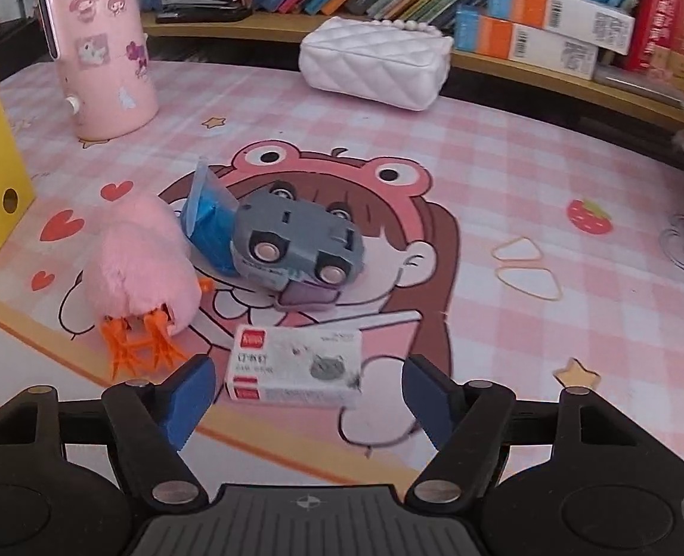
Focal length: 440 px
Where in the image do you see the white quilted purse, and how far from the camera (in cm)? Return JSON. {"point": [373, 61], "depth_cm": 32.2}
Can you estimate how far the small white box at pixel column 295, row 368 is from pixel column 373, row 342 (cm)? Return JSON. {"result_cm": 4.2}
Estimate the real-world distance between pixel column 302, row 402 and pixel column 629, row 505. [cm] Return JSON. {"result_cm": 14.3}
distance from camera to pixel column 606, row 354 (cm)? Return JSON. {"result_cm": 19.5}
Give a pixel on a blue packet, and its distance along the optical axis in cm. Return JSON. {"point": [209, 213], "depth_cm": 20.3}
